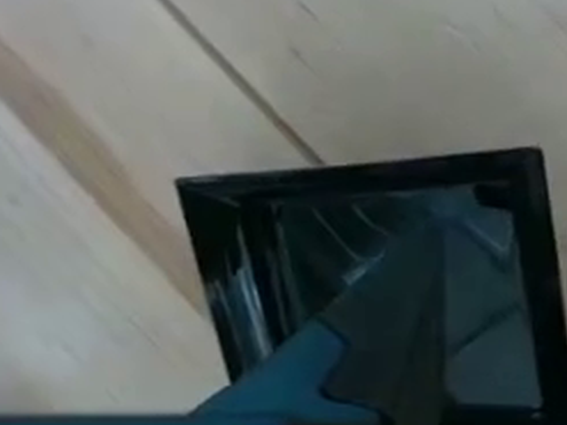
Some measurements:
Checking the square mini plate at (494, 313) against the point at (19, 352), the one with less depth is the square mini plate at (494, 313).
Checking the point at (28, 352) against the point at (464, 122), the one with less depth is the point at (464, 122).
Checking the point at (21, 93) against the point at (262, 256), the one with less depth is the point at (262, 256).
The z-distance from the camera to the point at (232, 359) is 0.143 m.
The depth of the point at (235, 354) is 0.142 m.
The straight-line distance between the square mini plate at (494, 313) and the point at (464, 122) is 0.032 m.
